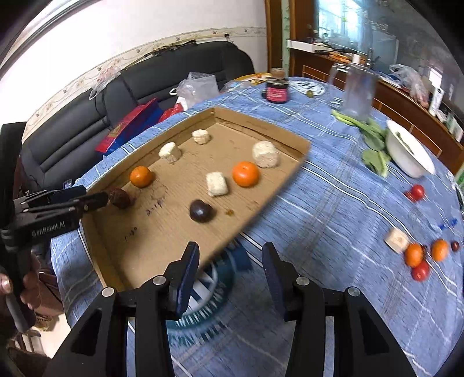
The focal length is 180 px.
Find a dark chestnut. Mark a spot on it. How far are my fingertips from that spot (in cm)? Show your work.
Where the fingertips would meet: at (230, 248), depth ≈ 12.9 cm
Dark chestnut: at (202, 212), depth ≈ 19.3 cm
Ahead = object depth - fingertip depth = 19.3 - 12.9 = 6.4 cm
Right of the fingertips ≈ -3.1 cm
Down from the fingertips ≈ -2.2 cm
Distance = √(ahead² + right² + down²) = √(6.4² + (-3.1)² + (-2.2)²) = 7.4 cm
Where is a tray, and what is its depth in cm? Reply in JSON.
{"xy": [132, 244], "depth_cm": 19.4}
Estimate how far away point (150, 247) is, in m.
0.190
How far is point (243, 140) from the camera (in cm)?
29.2
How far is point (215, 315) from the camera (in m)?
0.144
